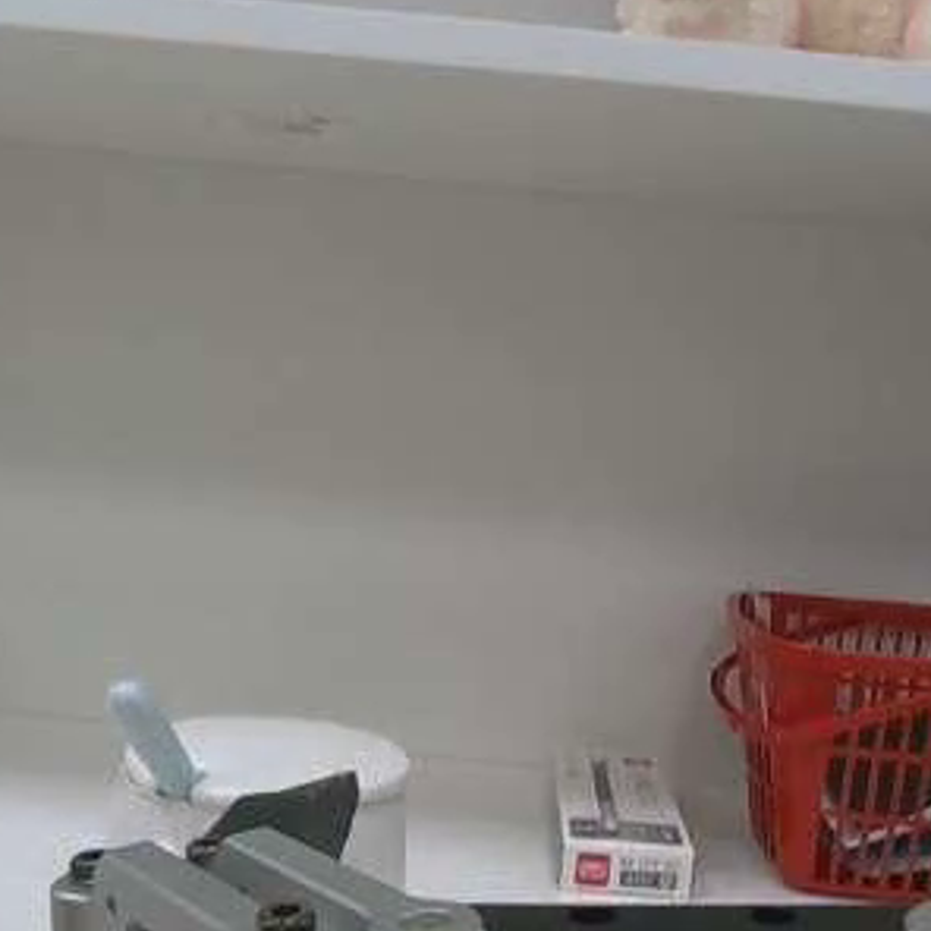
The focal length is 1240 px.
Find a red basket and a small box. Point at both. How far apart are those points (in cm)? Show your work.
Red basket: pixel (863, 702), depth ~ 52.7 cm
Small box: pixel (624, 844), depth ~ 53.1 cm
Gap across the image ~ 11.9 cm
Depth gap = 53.1 - 52.7 = 0.4 cm
Distance = sqrt(gap across the image**2 + depth gap**2) = sqrt(11.9**2 + 0.4**2) = 11.9 cm
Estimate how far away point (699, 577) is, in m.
0.703
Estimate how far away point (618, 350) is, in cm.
69.5
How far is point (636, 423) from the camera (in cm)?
69.8
